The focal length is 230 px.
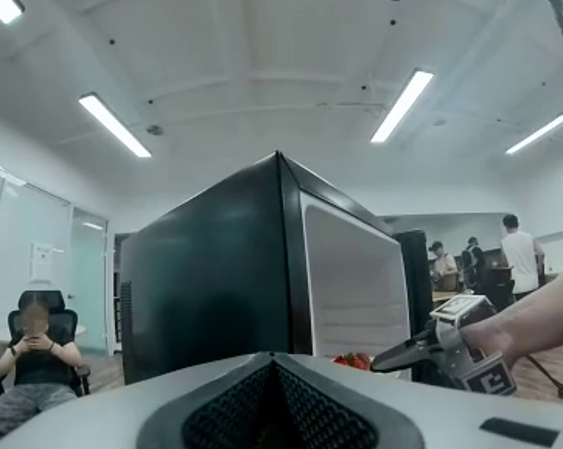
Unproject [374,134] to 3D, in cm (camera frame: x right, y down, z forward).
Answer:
(116.4, -114.1, 280.4)

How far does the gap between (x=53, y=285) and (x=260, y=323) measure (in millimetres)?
3610

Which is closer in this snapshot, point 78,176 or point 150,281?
point 150,281

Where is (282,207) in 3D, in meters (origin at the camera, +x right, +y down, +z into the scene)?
(0.001, -0.010, 0.142)

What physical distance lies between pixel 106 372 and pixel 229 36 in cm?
448.1

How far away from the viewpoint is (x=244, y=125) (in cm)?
358.8

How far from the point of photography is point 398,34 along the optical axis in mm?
2189

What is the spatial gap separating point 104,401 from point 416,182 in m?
4.591

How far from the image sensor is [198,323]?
172 millimetres

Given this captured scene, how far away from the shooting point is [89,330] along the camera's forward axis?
282.0cm

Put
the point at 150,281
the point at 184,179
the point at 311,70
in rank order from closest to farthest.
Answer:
the point at 150,281, the point at 311,70, the point at 184,179

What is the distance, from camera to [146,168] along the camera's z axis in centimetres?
379.0

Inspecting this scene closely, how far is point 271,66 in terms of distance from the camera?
2693 mm

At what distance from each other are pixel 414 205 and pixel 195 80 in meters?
3.884

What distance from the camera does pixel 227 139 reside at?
3.889 m

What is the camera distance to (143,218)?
3625 millimetres

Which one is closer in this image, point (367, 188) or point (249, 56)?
point (249, 56)

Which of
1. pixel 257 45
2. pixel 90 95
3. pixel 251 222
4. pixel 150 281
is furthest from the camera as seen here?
pixel 257 45

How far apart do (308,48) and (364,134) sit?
6.117 feet

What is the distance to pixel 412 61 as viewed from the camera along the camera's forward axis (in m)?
2.504

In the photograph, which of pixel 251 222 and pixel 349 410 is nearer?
pixel 349 410

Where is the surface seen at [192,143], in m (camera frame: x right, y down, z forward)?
(-1.536, -1.424, 3.846)

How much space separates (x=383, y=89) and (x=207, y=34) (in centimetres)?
242.6
